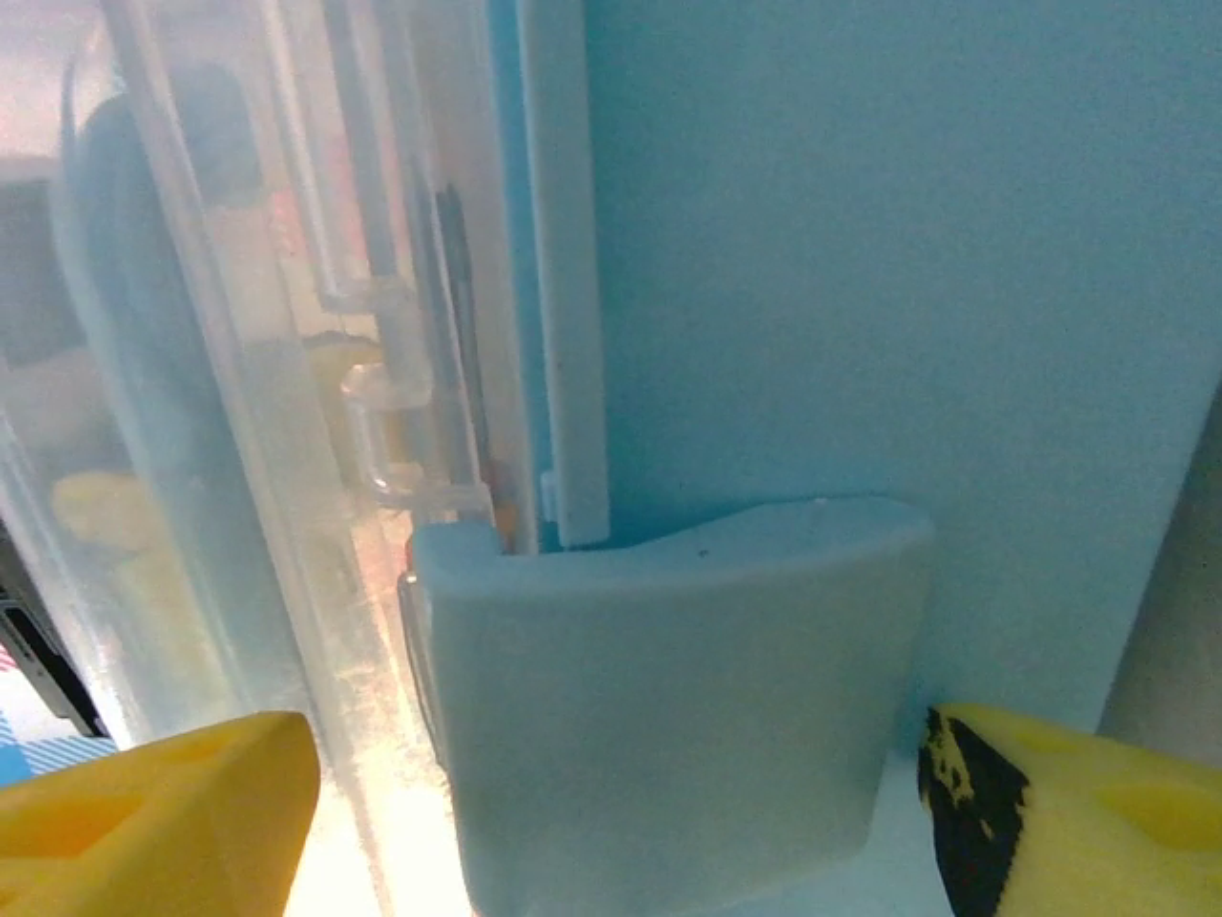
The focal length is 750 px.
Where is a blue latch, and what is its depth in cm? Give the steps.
Position in the image: (669, 707)
Endpoints: (437, 727), (904, 695)
Size in pixels = √((904 − 437)² + (727 − 695)²) = 468 px
Actual size ≈ 5.2 cm
Depth = focal length × actual size ÷ size in pixels = 750 × 5.2 ÷ 468 = 8.3 cm
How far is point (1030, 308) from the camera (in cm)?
7.3
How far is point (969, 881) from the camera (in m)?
0.081
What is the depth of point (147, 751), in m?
0.077
